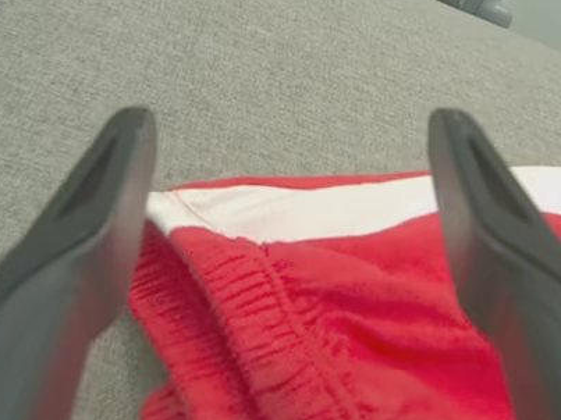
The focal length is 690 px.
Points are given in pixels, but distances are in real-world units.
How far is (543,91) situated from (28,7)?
25.9cm

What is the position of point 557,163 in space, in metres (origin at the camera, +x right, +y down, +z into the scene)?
(0.124, -0.021, 0.306)

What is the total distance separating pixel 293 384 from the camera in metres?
0.154

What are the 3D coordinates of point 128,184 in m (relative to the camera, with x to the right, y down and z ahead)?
(-0.020, -0.004, 0.091)

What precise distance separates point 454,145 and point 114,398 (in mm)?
114

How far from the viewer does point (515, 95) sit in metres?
0.338

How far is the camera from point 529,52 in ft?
1.305

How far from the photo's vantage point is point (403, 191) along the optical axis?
23.3 centimetres

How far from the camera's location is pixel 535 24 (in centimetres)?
74.7

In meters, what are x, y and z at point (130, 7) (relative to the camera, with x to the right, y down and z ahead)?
(-0.060, -0.081, 0.264)

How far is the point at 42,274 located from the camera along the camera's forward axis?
0.075 meters

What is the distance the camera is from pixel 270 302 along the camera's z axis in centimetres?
16.5

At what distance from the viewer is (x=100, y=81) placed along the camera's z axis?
23.2cm

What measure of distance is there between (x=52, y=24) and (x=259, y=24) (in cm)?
9.1

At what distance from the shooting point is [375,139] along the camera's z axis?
0.874ft
